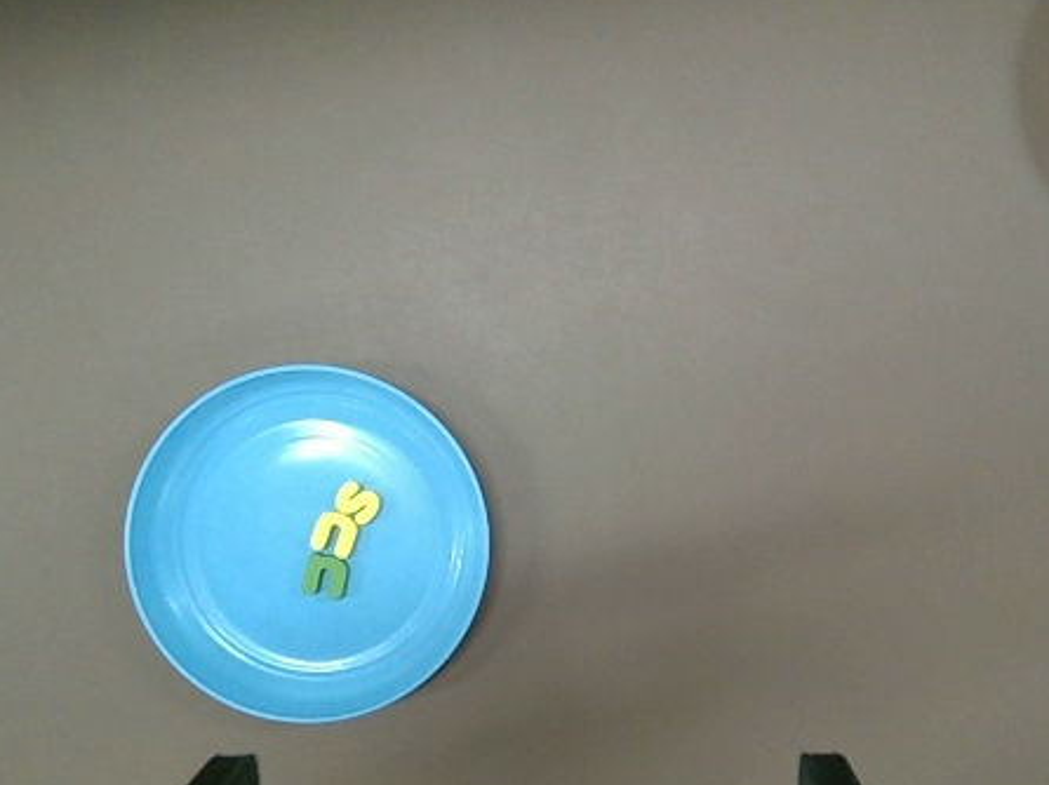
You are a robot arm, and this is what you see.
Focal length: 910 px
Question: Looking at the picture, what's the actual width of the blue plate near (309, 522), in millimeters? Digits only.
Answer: 197

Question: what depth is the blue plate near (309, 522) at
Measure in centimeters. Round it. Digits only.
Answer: 52

